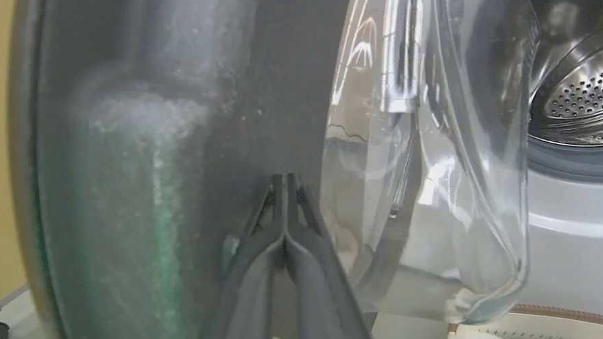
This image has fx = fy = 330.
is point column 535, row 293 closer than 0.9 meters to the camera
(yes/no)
yes
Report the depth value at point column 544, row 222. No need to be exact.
Somewhere near 0.50 meters.
